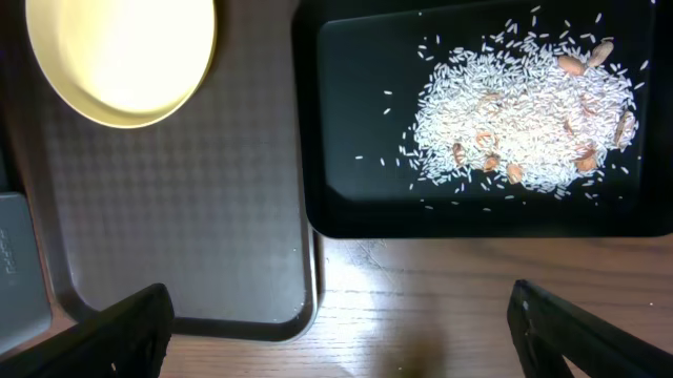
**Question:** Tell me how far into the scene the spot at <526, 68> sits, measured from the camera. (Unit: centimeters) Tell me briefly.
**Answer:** From the viewpoint of this photo, the spot at <526, 68> is 26 centimeters away.

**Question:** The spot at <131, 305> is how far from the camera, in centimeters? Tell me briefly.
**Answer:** The spot at <131, 305> lies at roughly 8 centimeters from the camera.

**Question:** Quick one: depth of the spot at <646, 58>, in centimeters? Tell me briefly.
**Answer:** Measured from the camera, the spot at <646, 58> is 25 centimeters away.

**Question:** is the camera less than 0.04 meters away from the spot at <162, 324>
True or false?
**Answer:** false

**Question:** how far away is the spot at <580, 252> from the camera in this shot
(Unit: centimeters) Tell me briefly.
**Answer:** The range from the camera to the spot at <580, 252> is 28 centimeters.

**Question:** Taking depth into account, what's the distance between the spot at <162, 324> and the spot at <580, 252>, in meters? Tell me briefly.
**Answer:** Taking depth into account, the spot at <162, 324> and the spot at <580, 252> are 0.32 meters apart.

